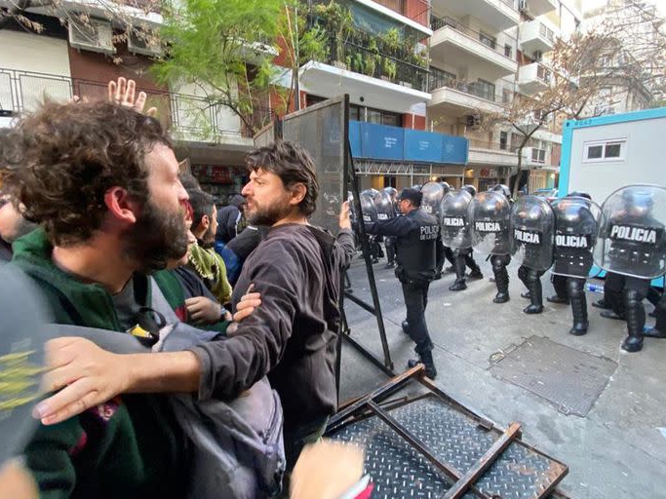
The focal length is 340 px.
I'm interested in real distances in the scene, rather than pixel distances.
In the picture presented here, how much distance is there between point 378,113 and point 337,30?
4661 millimetres

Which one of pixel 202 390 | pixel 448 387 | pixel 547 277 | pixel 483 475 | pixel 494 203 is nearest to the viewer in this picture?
pixel 202 390

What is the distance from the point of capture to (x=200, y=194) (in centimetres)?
240

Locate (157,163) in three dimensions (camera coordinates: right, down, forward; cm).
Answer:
(-49, -24, 97)

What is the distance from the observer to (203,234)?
7.87 feet

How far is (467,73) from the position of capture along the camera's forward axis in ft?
66.1

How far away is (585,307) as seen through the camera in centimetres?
444

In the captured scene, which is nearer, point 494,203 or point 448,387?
point 448,387

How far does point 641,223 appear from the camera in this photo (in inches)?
150

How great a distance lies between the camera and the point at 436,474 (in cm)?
202

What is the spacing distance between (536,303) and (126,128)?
575cm

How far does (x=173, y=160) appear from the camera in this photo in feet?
3.40

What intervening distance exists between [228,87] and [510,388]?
325 inches

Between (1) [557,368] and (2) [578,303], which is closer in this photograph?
(1) [557,368]

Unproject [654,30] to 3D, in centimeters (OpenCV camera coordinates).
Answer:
(806, -547, 808)

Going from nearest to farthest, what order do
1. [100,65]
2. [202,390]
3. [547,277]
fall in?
[202,390]
[547,277]
[100,65]

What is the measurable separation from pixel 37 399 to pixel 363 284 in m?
6.52

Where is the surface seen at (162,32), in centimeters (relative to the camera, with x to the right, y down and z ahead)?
(-403, -515, 819)

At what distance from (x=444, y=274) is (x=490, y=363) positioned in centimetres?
383

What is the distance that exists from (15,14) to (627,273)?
8309mm

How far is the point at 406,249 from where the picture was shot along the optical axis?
3950 mm

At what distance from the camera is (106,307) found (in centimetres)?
84

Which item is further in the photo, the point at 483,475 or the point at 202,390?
the point at 483,475
